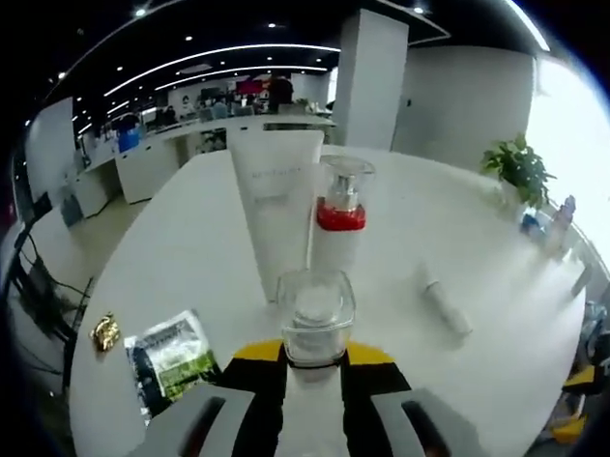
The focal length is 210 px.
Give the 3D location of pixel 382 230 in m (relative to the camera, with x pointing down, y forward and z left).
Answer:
(0.002, 0.361, -0.143)

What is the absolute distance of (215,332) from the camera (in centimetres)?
19.0

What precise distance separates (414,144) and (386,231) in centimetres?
304.4

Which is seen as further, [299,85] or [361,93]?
[299,85]

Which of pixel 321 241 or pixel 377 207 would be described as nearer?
pixel 321 241

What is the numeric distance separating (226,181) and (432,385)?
0.606 m

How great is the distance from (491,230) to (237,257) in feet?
2.117

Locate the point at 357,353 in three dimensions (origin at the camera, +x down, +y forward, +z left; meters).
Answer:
(0.059, 0.082, -0.025)

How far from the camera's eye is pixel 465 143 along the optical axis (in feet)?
5.806

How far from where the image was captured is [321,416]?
0.123m

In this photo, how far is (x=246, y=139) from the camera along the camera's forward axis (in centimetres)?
11.2

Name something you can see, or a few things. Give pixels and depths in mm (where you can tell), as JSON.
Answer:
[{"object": "small clear jar", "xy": [315, 328]}, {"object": "white pump bottle", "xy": [339, 221], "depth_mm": 148}, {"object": "tall white tube", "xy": [277, 205], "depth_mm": 137}, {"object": "white bench", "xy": [190, 248], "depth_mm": 303}, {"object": "slim white tube", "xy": [444, 303], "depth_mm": 223}]

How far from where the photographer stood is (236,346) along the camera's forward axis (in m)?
0.180

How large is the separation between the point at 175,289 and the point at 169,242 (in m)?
0.122

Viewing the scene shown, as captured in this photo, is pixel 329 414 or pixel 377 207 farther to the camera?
pixel 377 207

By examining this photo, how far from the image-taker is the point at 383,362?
0.234ft

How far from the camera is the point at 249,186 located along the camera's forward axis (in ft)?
0.417

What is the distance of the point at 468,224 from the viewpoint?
0.413 meters
